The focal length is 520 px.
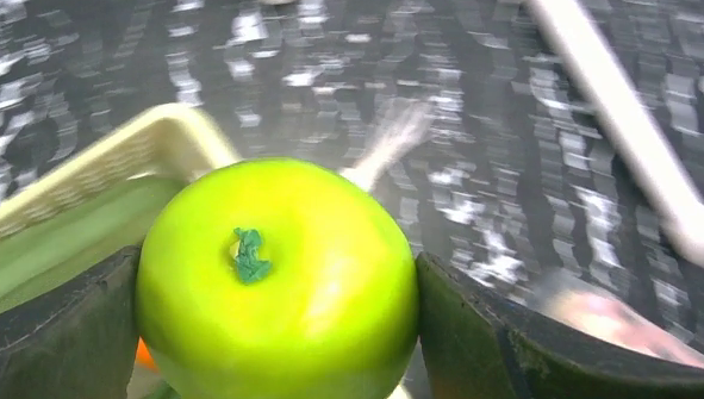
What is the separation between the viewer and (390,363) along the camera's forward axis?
12.1cm

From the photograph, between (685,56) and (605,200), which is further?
(685,56)

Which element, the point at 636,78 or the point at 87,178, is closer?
the point at 87,178

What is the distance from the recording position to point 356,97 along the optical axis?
36.9cm

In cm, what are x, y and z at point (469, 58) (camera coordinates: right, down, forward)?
(8.9, -10.8, 41.0)

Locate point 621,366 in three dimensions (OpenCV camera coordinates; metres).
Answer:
(0.036, 0.022, 0.074)

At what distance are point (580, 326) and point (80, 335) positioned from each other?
0.406 m

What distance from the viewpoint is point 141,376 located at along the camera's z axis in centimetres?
25.8

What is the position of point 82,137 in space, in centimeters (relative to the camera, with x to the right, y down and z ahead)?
(-16.3, -3.8, 29.3)

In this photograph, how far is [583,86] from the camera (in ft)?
1.436

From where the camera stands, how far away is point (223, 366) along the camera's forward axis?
0.346 feet

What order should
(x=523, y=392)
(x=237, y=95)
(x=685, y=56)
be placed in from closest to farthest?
(x=523, y=392)
(x=237, y=95)
(x=685, y=56)

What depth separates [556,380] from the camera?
0.073m

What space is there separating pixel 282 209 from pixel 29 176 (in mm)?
237

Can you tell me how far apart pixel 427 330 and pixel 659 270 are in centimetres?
40.6

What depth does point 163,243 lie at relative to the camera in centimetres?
11.8

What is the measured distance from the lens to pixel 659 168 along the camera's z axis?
1.450 ft

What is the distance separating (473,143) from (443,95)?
0.043m

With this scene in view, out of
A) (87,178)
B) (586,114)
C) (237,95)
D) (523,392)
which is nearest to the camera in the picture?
(523,392)

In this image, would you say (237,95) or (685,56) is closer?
(237,95)

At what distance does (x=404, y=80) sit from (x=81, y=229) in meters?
0.247

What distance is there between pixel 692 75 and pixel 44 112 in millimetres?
539

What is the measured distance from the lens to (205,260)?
0.112 m
